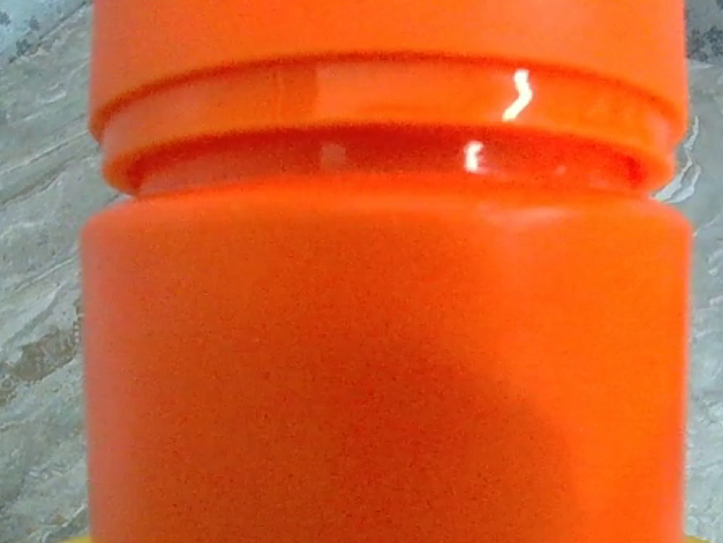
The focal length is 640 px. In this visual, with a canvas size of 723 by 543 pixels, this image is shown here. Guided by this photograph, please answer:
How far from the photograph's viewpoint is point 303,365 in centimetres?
4.7

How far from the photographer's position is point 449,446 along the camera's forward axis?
47 mm

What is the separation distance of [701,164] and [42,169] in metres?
0.47

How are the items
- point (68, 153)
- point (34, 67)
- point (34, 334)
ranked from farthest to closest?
point (34, 67) > point (68, 153) > point (34, 334)

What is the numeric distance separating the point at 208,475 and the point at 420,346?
0.02 m

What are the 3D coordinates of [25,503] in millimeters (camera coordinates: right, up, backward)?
(-167, -115, -313)

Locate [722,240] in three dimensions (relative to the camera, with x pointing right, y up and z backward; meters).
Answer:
(0.237, 0.020, -0.410)

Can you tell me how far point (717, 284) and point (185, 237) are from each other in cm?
41.3

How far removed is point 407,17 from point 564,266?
0.072 feet

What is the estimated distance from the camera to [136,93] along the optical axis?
56 millimetres

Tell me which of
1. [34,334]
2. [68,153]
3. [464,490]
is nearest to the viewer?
[464,490]

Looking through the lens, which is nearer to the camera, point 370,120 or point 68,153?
point 370,120

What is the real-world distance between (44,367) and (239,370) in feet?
1.17

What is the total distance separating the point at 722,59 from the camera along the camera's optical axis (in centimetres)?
59.0

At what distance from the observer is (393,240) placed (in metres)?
0.05

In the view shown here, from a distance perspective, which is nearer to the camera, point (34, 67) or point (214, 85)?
point (214, 85)

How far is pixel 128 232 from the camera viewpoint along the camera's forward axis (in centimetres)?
5.3

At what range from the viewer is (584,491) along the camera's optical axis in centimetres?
4.9

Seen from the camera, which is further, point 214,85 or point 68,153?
point 68,153

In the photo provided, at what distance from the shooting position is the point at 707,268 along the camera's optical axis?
396 mm

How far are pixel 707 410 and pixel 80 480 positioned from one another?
33.3 centimetres

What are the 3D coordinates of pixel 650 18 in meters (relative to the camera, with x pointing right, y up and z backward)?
(0.025, 0.022, -0.055)

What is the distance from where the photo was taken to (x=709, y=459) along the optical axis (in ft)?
1.05
